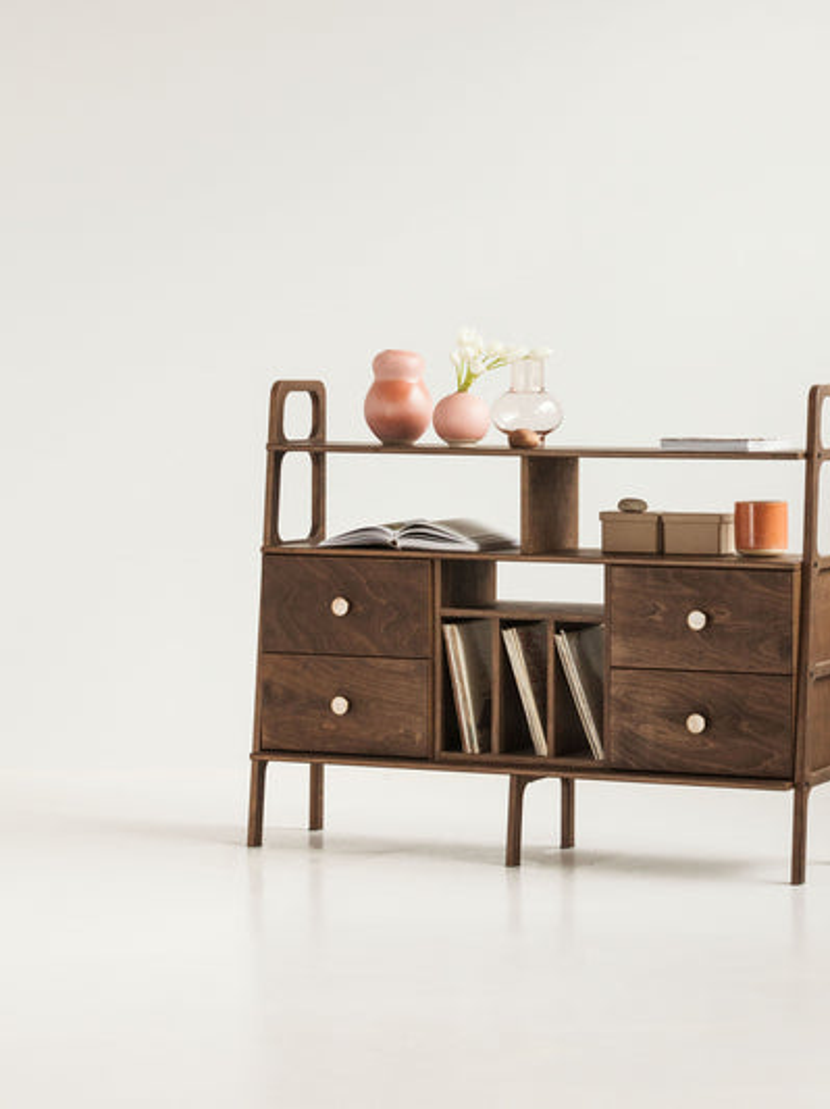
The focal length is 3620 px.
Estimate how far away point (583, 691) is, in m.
7.96
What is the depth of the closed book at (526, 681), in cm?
797.6
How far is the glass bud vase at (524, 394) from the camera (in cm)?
809.5
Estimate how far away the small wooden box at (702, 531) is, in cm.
773.7
